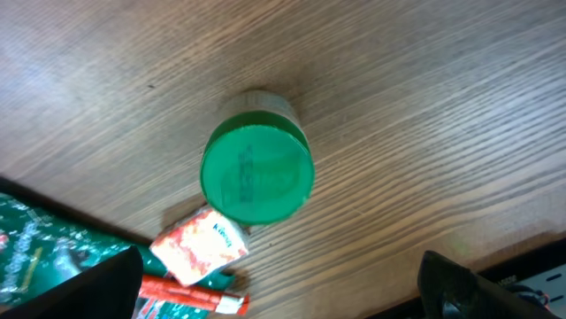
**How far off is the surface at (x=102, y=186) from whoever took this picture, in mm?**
252 millimetres.

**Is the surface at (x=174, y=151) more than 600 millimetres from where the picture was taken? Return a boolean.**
False

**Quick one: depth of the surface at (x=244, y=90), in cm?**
22.4 centimetres.

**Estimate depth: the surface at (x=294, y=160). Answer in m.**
0.160 metres.

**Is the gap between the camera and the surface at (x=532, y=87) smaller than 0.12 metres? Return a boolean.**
False

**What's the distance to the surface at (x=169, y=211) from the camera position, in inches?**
10.5 inches.

